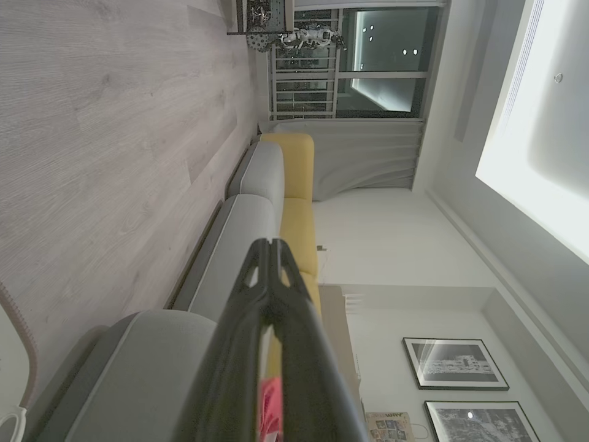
Query: Which of these is closer to the viewer: pixel [276, 59] or the yellow cushion located at [297, 202]?
[1] pixel [276, 59]
[2] the yellow cushion located at [297, 202]
Result: 2
Query: How far is pixel [485, 413] from me, looking through this camera?
[1] 0.97 meters
[2] 2.02 meters
Result: 2
Query: How far away from the viewer does pixel [542, 356] sit?
[1] 3.84 meters
[2] 6.89 meters
[3] 1.19 meters
[4] 2.14 meters
Result: 4
Query: Quick one: depth of pixel [413, 136]?
[1] 3.99 meters
[2] 6.98 meters
Result: 1
Query: Could you check which is nearer to the camera, pixel [542, 238] or pixel [555, 410]?
[1] pixel [542, 238]
[2] pixel [555, 410]
Result: 2
Query: Along the viewing direction, how far away is pixel [582, 16]?
[1] 2.38 meters
[2] 1.37 meters
Result: 1
